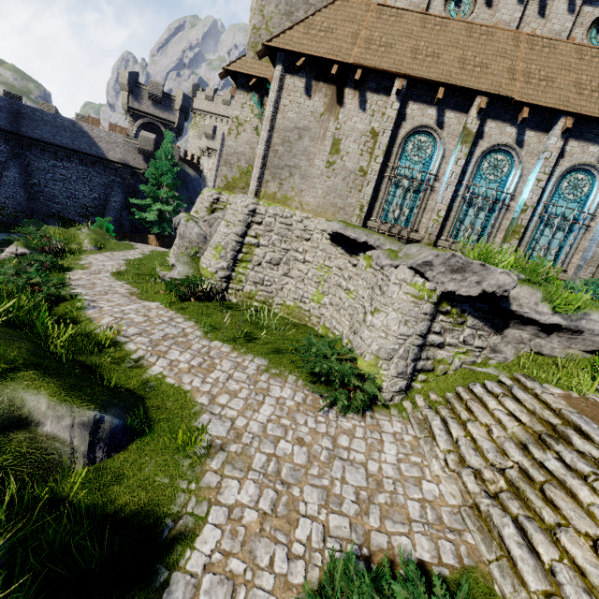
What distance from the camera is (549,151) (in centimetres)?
1092

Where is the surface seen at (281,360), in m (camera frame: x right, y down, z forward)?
(-0.53, 1.79, 8.77)

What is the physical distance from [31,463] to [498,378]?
10.00 metres

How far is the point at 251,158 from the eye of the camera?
16.0 m

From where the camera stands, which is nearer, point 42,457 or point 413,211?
point 42,457

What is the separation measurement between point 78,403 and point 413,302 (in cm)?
739

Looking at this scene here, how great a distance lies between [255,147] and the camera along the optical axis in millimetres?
15875

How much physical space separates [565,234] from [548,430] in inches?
375

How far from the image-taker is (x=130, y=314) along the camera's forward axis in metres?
9.09

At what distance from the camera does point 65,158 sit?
2897cm

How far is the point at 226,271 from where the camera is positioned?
13.1 metres

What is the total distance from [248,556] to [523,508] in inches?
175

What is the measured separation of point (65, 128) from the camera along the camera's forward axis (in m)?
27.9

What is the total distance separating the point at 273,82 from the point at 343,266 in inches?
316

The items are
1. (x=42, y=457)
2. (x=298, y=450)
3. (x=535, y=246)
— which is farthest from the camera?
(x=535, y=246)

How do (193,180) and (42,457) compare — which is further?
(193,180)

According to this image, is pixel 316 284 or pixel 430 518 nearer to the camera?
pixel 430 518

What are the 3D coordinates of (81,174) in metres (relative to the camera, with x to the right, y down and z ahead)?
(-21.64, -12.42, 29.78)

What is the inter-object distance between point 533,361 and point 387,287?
462 cm

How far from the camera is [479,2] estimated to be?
13.0 metres

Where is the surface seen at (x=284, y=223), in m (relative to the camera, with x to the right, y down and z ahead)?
(-0.67, -3.30, 12.98)

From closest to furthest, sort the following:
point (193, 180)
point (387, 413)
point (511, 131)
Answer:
point (387, 413), point (511, 131), point (193, 180)

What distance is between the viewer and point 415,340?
796cm
